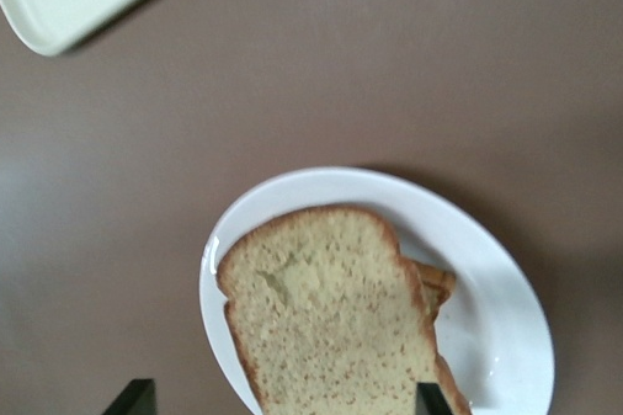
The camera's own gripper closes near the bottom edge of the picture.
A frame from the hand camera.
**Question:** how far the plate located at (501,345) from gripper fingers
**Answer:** 144 millimetres.

